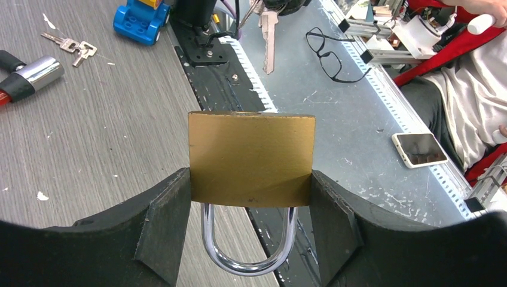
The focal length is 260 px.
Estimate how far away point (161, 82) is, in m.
0.360
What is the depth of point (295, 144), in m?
0.132
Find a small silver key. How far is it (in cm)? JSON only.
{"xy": [69, 45], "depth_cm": 31.9}
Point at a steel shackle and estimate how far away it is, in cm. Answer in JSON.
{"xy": [241, 269], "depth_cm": 15.4}
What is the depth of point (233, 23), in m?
0.502
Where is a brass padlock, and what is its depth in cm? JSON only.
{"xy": [250, 147], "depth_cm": 13.1}
